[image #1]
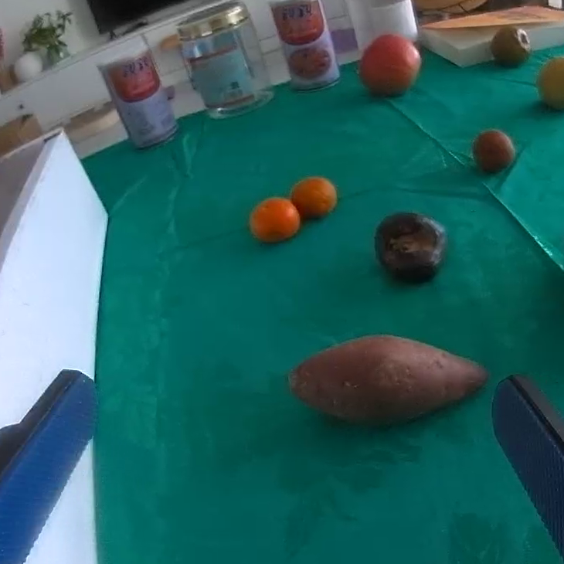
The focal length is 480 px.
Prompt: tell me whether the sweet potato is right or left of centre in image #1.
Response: right

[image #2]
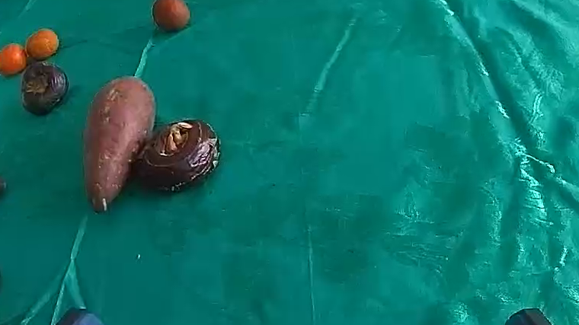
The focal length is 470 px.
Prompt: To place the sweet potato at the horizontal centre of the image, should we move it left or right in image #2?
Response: right

